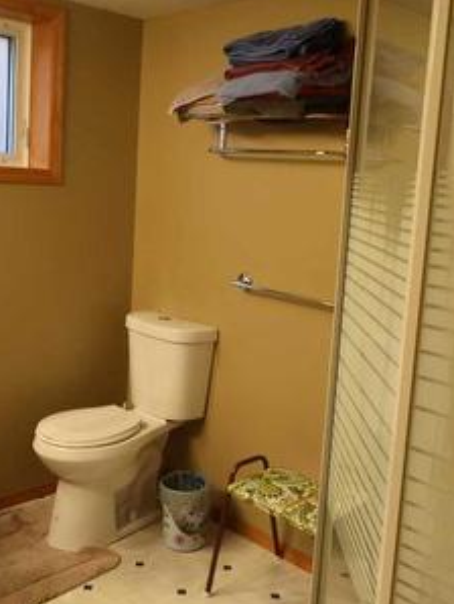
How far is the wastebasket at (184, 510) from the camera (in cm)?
237.5
